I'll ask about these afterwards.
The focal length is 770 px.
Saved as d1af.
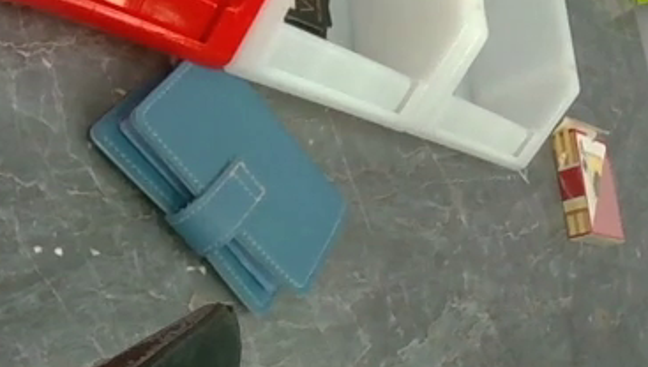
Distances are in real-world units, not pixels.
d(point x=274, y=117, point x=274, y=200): 0.041 metres
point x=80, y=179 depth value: 0.307 metres
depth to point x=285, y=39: 0.345 metres
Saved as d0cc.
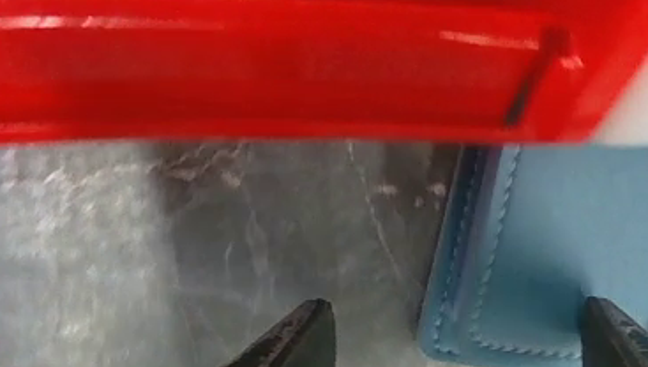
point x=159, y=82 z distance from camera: 0.108 metres
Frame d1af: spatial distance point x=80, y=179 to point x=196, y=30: 0.074 metres
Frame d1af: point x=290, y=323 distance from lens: 0.358 metres
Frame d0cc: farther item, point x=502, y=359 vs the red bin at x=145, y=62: Point x=502, y=359
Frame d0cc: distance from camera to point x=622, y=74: 0.108 metres
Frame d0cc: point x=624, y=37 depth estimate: 0.101 metres
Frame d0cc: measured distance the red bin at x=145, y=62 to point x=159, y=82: 0.004 metres
